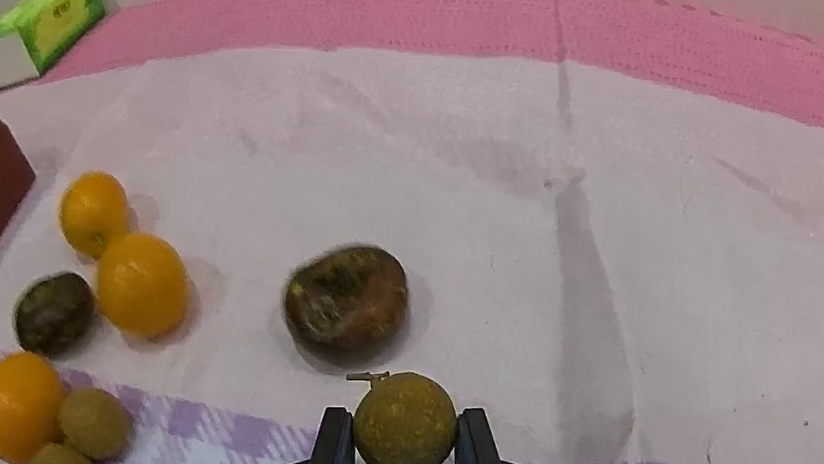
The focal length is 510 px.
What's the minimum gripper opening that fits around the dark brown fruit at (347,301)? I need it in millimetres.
40 mm

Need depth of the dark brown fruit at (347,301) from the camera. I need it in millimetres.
159 mm

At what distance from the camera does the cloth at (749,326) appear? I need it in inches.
7 in

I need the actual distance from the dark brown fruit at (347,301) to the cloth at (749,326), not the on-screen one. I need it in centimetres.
15 cm

